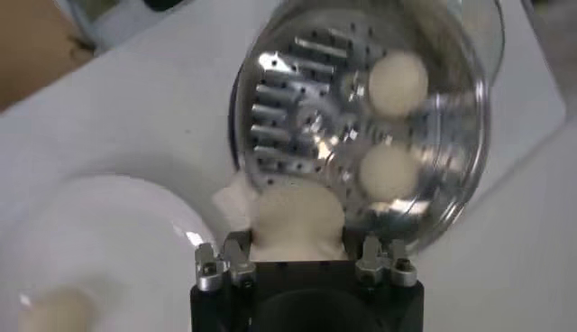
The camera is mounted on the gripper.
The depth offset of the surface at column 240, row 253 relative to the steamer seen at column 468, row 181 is -163 mm.
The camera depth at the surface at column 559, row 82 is 659 mm.
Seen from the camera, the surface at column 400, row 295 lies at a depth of 141 mm.
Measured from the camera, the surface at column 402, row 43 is 395 mm away.
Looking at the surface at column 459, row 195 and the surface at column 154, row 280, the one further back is the surface at column 154, row 280.
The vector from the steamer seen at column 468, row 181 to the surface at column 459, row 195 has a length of 19 mm.
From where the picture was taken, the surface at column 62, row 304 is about 431 mm away.
